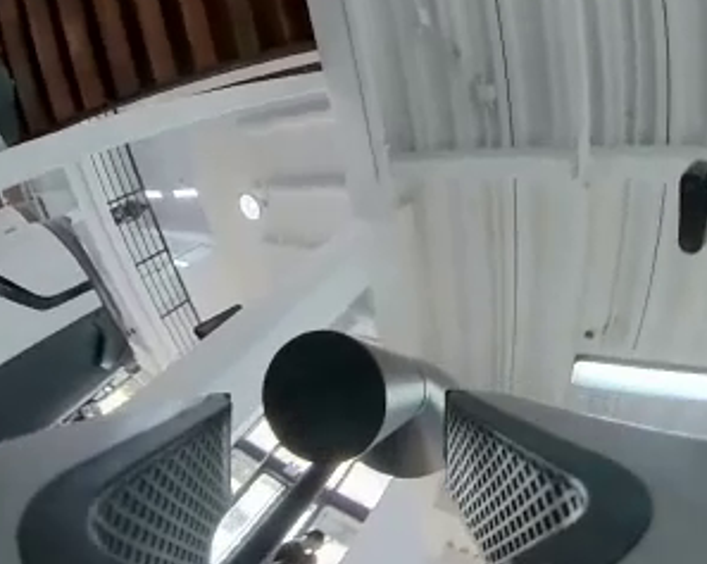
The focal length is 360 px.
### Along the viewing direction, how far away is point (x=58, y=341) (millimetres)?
1024

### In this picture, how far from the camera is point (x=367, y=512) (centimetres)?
567.0

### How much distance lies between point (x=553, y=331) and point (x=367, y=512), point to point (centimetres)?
518.6

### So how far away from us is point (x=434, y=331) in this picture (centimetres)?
256.2

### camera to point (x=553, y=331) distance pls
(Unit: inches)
80.3

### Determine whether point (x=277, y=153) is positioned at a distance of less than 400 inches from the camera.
yes

